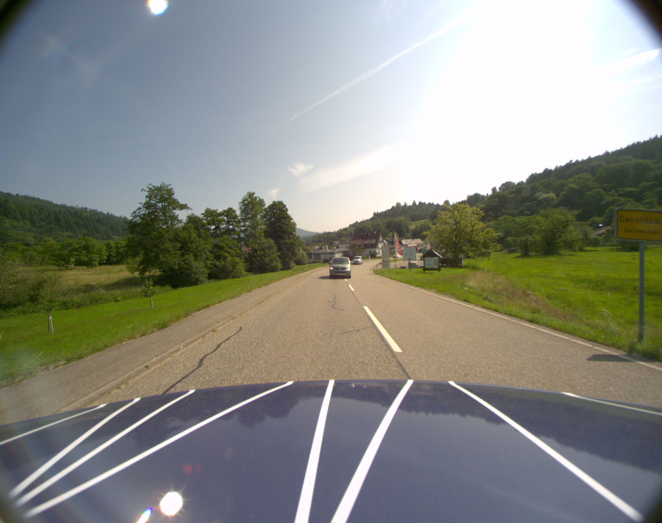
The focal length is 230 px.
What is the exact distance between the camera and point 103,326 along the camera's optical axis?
14.8 meters

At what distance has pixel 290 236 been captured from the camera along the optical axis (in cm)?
6952

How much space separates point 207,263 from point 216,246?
7.49 m

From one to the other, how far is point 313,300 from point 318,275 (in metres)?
15.7

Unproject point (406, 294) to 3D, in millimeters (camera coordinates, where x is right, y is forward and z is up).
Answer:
(3646, 11397, -1486)

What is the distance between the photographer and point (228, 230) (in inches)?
2129

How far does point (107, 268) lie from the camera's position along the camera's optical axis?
72023 mm

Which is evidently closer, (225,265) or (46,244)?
(225,265)

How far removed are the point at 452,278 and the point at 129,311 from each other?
2926 cm

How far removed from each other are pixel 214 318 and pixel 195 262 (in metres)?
38.4

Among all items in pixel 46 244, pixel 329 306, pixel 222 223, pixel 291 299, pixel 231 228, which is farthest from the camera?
pixel 46 244

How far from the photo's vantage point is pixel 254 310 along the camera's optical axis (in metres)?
8.04

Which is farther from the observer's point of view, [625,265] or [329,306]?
[625,265]

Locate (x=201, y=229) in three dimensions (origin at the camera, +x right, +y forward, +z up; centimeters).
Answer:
(-2847, 5045, 746)

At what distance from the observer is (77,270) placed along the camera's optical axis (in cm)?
6891

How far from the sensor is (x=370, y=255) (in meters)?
80.0

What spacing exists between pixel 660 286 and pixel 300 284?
95.5ft

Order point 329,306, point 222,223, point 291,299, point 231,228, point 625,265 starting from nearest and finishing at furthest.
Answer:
point 329,306 → point 291,299 → point 625,265 → point 222,223 → point 231,228

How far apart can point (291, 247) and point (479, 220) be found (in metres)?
49.2

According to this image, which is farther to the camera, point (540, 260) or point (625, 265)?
point (540, 260)

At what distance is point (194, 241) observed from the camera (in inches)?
1714

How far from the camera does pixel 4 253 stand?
24.5 metres

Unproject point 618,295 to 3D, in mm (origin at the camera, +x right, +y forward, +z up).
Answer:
(21170, 17208, -2326)
